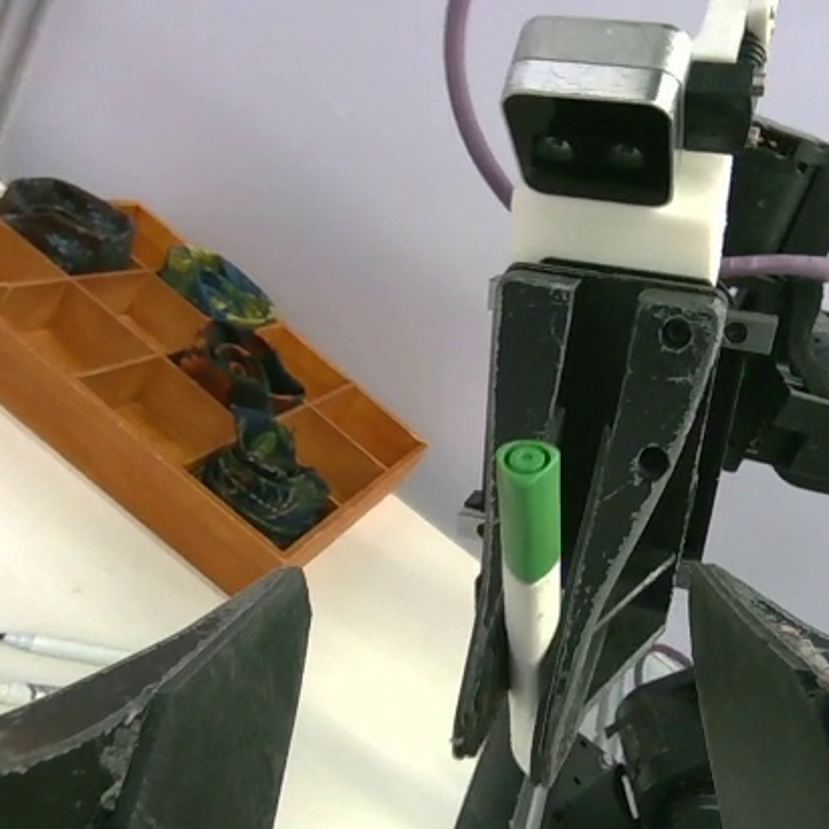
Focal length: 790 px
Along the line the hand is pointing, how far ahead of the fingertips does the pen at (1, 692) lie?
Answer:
0.073 metres
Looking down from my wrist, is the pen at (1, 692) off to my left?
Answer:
Yes
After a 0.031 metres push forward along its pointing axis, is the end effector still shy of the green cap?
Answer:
No
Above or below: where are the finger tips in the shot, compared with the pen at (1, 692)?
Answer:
Above
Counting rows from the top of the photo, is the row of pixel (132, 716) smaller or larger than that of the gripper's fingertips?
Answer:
Larger
